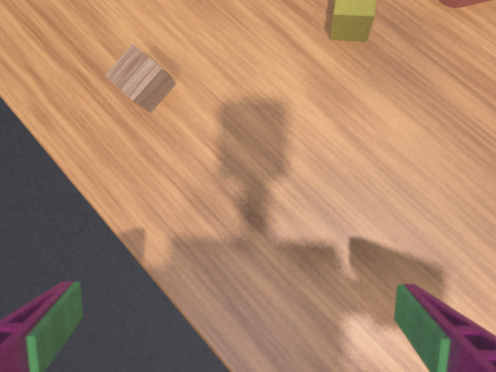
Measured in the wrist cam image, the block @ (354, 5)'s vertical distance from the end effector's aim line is 11.3 cm up.
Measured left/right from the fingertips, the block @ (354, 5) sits 5.9 cm to the right.
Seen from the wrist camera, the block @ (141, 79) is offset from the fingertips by 5.5 cm to the left.
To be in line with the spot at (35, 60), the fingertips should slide 13.8 cm to the left.
